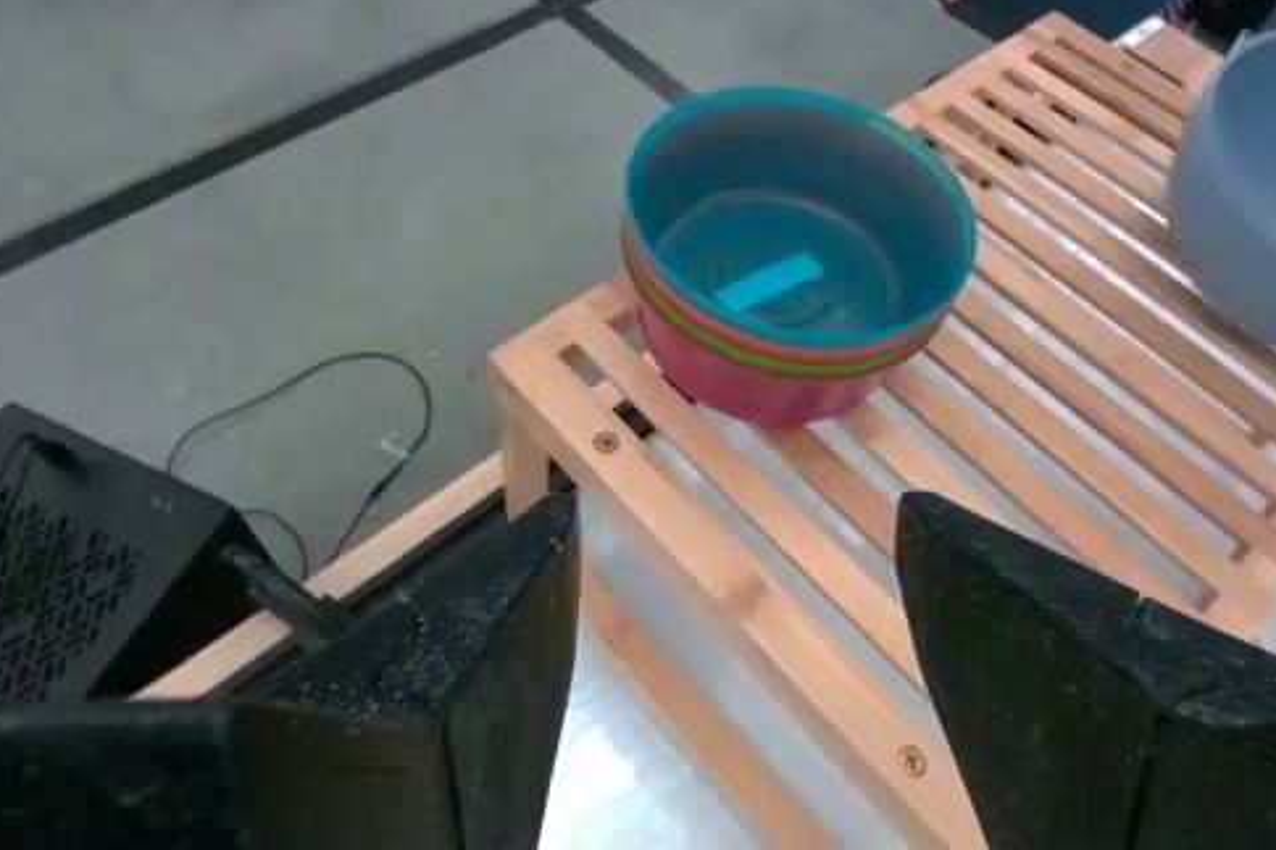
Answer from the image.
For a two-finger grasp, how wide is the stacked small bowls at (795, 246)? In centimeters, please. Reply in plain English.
Approximately 11.8 cm.
